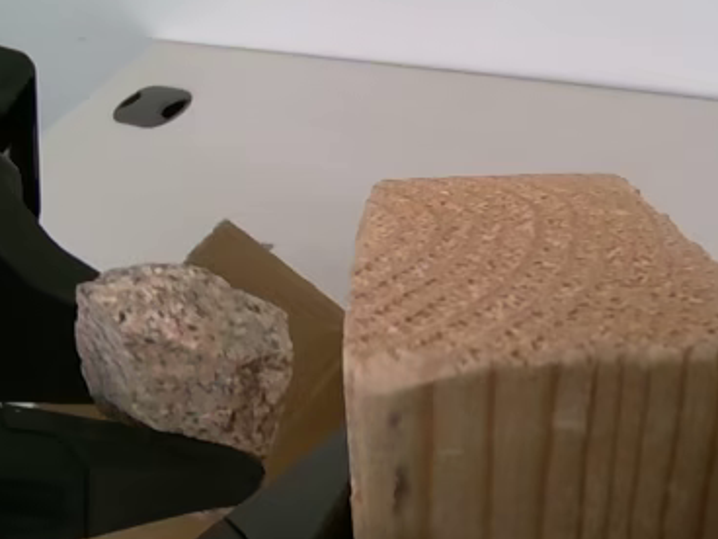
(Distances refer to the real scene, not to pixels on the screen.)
As the crow flies, pixel (455, 270) to pixel (375, 518) is 3cm.
Between pixel (455, 270) and pixel (586, 375), the nearer to the camera turns out to be pixel (586, 375).
Relative to the camera, pixel (225, 51) is deeper than pixel (412, 297) by 74cm.
The distance between the lens and pixel (375, 518) is 7cm.
In this photo, of pixel (311, 102) and pixel (678, 426), the more distant one is pixel (311, 102).
